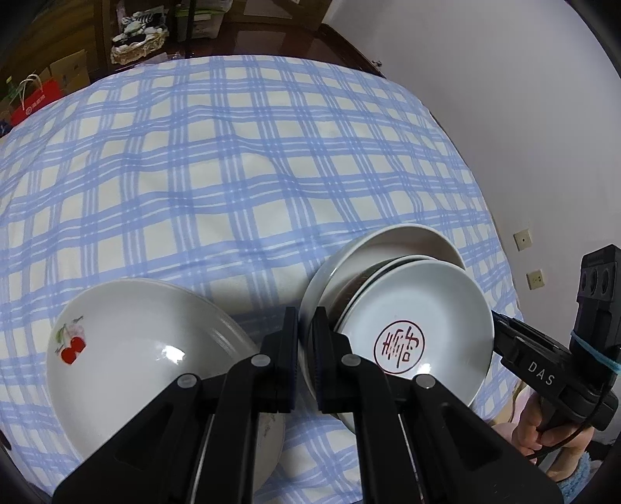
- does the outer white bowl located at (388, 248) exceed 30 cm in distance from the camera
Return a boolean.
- False
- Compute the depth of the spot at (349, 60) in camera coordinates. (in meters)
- Somewhere near 1.302 m.
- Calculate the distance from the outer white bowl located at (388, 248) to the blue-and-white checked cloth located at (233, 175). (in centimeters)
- roughly 14.8 cm
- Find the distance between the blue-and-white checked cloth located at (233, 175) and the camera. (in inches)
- It's about 8.0 in away.
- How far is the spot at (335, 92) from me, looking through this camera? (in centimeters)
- Around 29.8 cm.
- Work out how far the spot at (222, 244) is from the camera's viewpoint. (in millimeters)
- Roughly 181 mm from the viewpoint.
